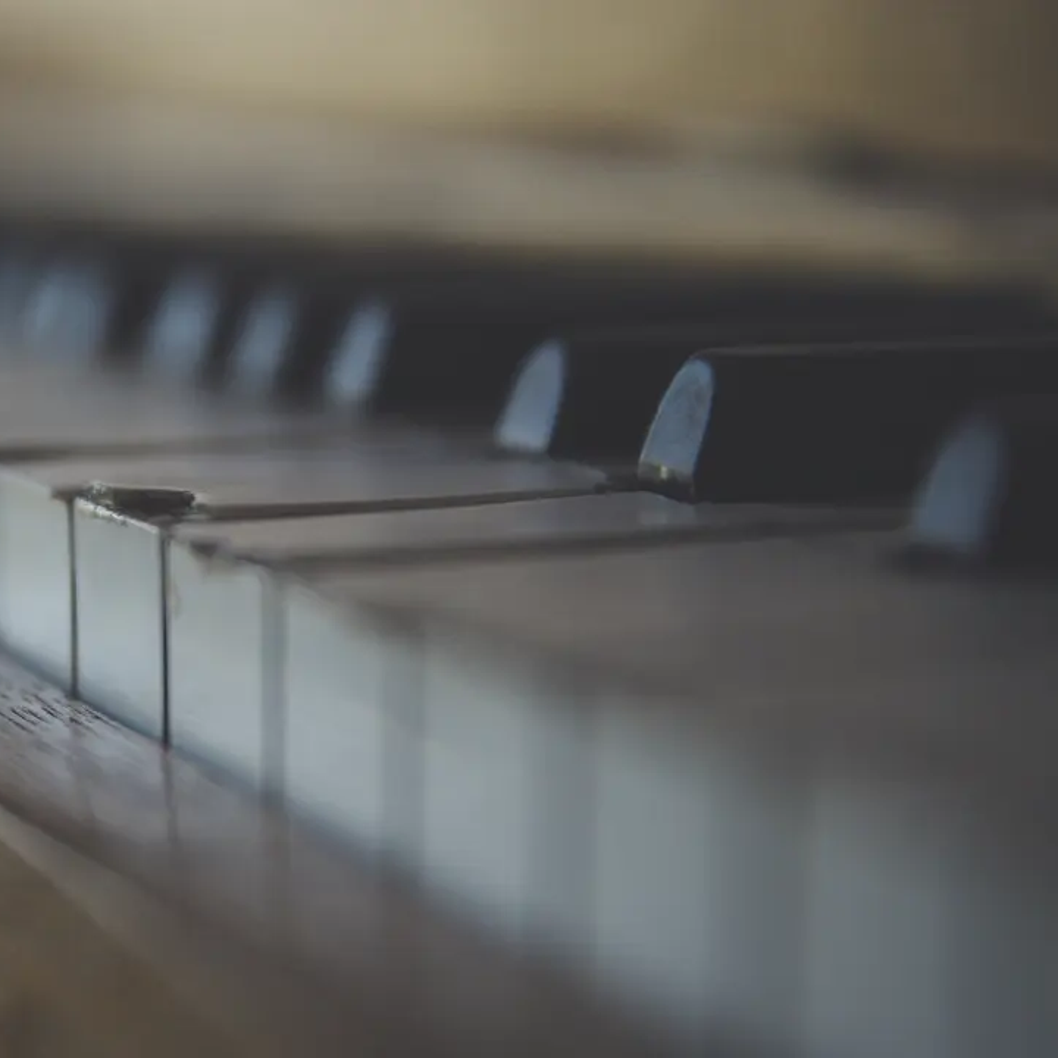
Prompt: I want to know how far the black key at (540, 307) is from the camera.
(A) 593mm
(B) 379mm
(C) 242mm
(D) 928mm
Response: B

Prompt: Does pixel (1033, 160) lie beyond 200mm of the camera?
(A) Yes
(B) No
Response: A

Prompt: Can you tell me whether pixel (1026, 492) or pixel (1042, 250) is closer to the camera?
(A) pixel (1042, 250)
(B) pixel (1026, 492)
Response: B

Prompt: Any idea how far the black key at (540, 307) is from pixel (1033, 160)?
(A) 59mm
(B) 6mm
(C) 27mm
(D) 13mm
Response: A

